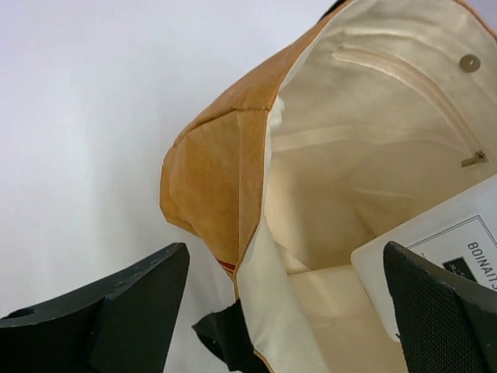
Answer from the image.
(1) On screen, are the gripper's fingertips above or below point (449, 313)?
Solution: above
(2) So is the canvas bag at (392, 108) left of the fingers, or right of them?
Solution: right
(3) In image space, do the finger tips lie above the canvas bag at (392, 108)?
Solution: no
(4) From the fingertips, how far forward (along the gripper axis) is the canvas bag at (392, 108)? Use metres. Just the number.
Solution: 0.185
